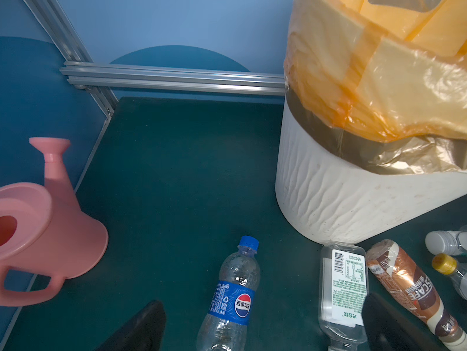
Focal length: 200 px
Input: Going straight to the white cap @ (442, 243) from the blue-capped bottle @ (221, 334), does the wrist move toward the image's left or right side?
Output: right
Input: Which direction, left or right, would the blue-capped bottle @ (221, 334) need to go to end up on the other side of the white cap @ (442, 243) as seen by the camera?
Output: right
